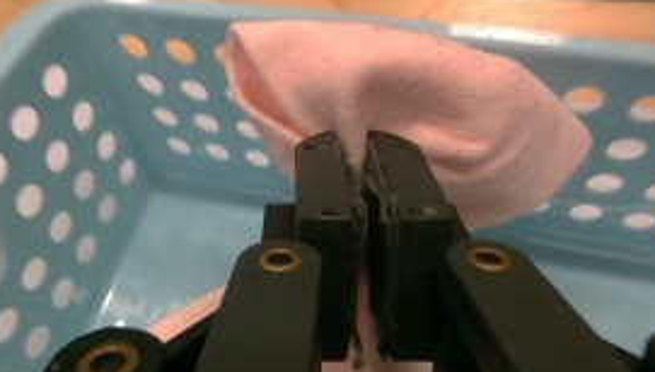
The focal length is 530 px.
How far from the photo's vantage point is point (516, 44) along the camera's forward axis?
0.390 ft

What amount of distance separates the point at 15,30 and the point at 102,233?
0.070m

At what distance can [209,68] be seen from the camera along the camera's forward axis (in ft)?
0.486

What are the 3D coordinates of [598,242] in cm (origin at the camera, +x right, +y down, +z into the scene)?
(8.5, 1.8, 17.0)

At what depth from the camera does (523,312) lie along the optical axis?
63 millimetres

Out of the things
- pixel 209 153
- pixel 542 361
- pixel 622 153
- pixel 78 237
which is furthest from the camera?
pixel 209 153

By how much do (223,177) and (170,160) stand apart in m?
0.021

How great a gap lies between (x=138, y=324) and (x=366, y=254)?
4.48 inches

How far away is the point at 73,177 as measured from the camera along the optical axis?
0.157 m

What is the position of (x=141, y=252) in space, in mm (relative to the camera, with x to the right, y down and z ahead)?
(-66, 24, 187)

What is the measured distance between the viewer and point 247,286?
0.065m

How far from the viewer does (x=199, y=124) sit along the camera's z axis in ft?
0.563

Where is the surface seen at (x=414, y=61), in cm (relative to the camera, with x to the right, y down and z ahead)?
(1.4, -2.0, 8.5)

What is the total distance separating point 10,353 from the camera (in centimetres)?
14.4

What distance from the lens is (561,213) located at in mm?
163

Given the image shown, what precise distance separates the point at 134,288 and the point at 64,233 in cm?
3.5

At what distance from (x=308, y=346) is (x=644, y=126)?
0.110 meters

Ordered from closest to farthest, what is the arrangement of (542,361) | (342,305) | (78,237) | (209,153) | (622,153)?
(542,361)
(342,305)
(622,153)
(78,237)
(209,153)

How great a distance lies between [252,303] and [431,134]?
46 mm

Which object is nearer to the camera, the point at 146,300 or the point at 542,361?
the point at 542,361

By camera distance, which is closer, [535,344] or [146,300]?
[535,344]

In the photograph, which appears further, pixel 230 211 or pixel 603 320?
pixel 230 211

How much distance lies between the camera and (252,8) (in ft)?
0.436
